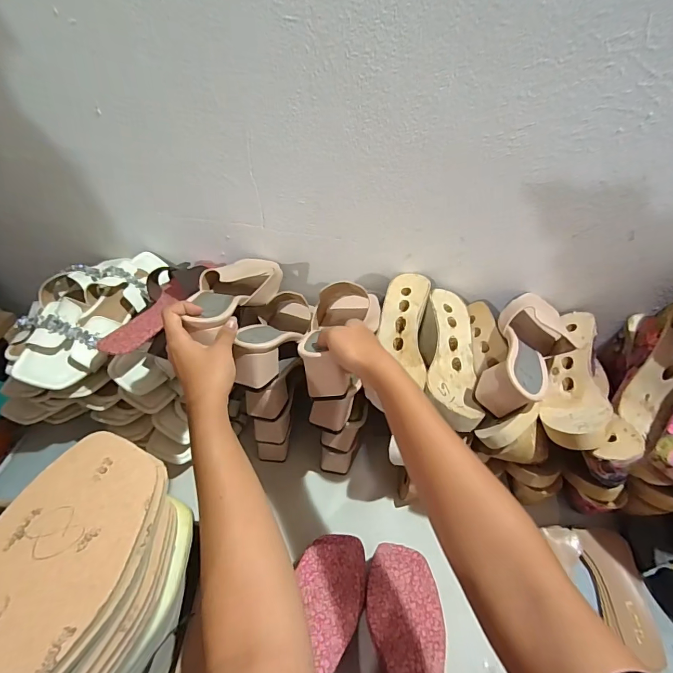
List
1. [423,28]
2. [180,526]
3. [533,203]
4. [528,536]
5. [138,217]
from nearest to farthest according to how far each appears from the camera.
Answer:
1. [528,536]
2. [180,526]
3. [423,28]
4. [533,203]
5. [138,217]

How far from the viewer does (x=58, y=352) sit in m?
0.531

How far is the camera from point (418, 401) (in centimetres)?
36.5

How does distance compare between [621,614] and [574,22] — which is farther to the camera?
[621,614]

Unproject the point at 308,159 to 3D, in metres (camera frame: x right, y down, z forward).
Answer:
(-0.035, -0.224, 0.514)

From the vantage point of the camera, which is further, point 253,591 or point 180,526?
point 180,526

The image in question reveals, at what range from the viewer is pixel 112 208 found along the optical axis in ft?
2.076

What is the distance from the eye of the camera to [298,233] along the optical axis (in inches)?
23.88

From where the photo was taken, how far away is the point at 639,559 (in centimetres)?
56.3

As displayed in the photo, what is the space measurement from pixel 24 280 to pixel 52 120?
338 mm

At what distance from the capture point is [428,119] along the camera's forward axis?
459mm

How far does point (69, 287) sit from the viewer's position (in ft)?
2.170

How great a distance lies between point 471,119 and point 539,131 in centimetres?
7.5

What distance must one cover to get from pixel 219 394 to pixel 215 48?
14.70 inches

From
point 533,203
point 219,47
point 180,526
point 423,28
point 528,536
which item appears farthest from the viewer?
point 533,203

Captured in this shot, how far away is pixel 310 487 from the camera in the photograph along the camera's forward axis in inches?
24.53

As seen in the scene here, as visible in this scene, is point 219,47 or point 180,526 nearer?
point 180,526

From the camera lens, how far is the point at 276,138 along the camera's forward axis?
504 millimetres

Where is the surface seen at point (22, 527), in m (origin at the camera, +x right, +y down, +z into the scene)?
(-0.180, 0.109, 0.232)

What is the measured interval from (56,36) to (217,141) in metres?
0.194

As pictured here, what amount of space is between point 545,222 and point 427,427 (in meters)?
0.351

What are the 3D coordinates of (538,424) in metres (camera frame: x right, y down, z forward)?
(0.260, 0.113, 0.525)

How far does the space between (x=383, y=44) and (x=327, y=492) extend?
0.575m
